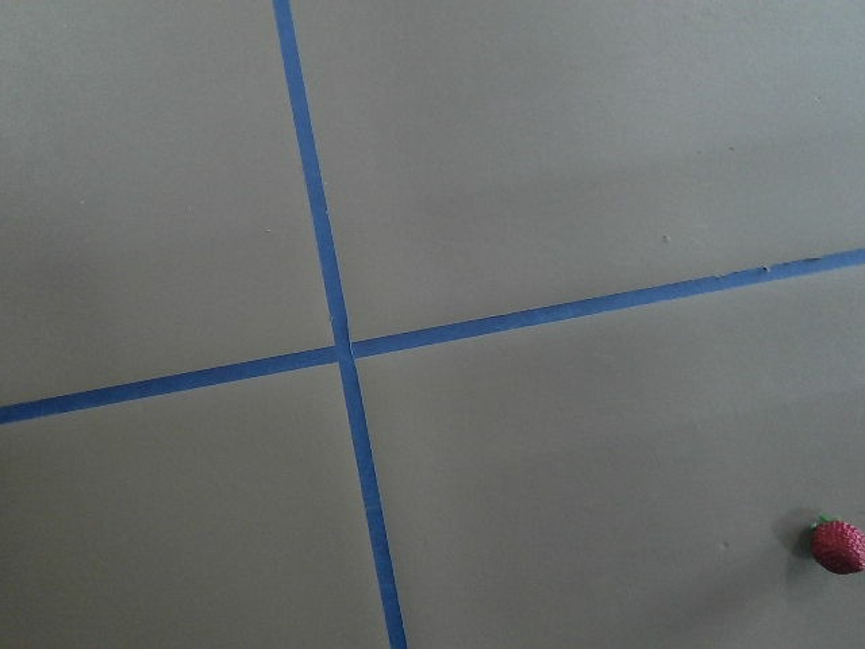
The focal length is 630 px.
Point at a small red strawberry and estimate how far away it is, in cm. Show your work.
Pixel: (835, 541)
Endpoints: (837, 521), (837, 573)
Size in the image = 573 - 521 = 52 px
Actual size ≈ 3.0 cm
Distance = focal length * actual size / size in the image = 630 * 3.0 / 52 = 36.3 cm
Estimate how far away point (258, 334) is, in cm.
36.8
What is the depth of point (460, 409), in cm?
37.4
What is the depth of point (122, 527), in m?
0.358
